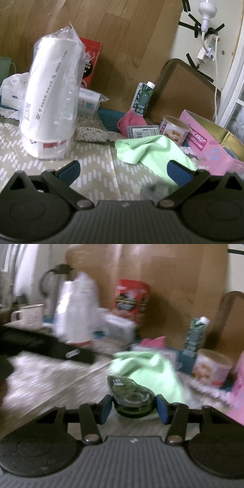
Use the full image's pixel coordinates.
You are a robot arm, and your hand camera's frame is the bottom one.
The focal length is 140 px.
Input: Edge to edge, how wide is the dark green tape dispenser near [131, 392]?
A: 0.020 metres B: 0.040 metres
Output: B
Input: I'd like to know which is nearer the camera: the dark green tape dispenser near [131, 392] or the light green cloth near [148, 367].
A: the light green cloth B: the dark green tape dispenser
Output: B
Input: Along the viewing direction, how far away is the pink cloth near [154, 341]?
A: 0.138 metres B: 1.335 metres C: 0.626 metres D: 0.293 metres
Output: D
